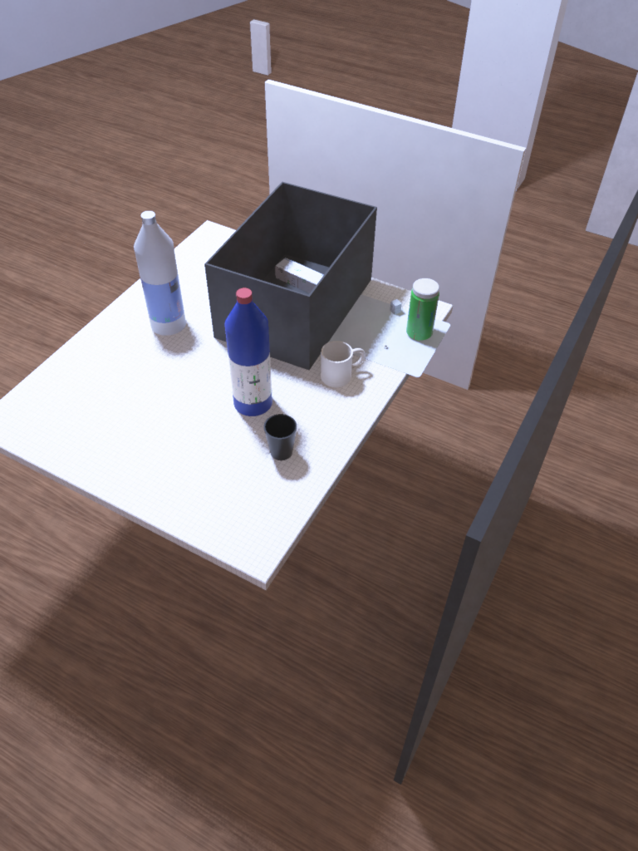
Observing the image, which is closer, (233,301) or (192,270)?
(233,301)

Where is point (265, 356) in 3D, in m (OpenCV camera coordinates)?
(-0.111, -0.142, 1.528)

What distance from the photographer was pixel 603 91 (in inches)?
161.55

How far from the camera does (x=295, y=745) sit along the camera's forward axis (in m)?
1.79

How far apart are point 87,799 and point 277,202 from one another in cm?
150.2

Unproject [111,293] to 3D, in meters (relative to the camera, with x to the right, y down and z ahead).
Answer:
(-0.815, -0.518, 2.901)

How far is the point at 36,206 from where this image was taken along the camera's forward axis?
10.807 ft

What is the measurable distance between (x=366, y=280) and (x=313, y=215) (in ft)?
0.70

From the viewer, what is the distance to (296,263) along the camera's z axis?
6.356 ft

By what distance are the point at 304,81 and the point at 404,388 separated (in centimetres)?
241.8

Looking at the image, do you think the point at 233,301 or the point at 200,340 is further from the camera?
the point at 200,340

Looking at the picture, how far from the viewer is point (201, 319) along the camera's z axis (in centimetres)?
185.0

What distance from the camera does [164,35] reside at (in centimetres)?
453.3

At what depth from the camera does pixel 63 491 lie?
2274 mm

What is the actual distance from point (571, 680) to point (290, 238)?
1371 millimetres

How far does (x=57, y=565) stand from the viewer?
82.83 inches

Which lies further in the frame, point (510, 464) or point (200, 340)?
point (200, 340)
